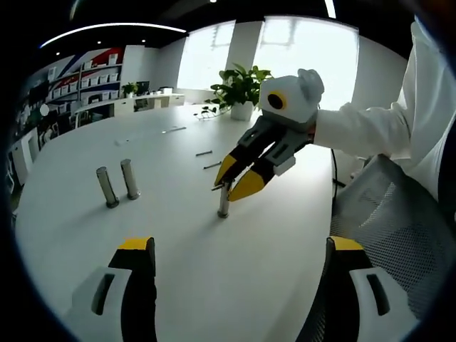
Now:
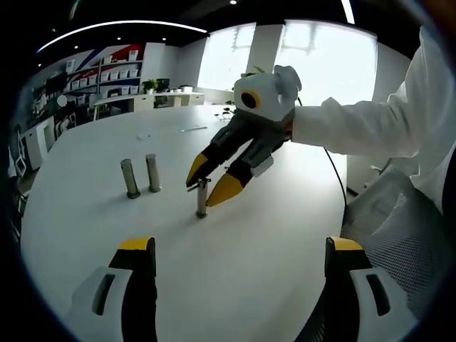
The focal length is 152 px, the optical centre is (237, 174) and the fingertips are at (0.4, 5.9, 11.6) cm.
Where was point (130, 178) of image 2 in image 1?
[107, 187]
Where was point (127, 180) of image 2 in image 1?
[104, 189]
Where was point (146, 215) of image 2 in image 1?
[126, 224]
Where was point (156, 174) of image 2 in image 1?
[132, 181]
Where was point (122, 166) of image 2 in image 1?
[98, 175]
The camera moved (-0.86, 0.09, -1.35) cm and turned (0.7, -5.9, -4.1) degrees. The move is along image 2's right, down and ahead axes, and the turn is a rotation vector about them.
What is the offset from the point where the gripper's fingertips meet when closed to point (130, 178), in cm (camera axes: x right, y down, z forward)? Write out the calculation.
Match in image 1: (107, 187)
Lens distortion: too large to triangulate
Depth ~ 19.8 cm
Right of the camera ~ -17.2 cm
Down from the camera ~ 0.7 cm
From the fingertips = (right, down, depth) - fingertips = (-17.2, 0.7, 19.8) - (0.4, 5.9, 11.6) = (-17.6, -5.2, 8.2) cm
Between the fingers? no
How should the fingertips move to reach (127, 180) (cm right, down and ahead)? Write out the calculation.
Match in image 1: (104, 189)
Lens distortion: too large to triangulate
Depth ~ 19.5 cm
Right of the camera ~ -17.7 cm
Down from the camera ~ 1.0 cm
From the fingertips = (right, down, depth) - fingertips = (-17.7, 1.0, 19.5) - (0.4, 5.9, 11.6) = (-18.1, -4.9, 7.9) cm
Between the fingers? no
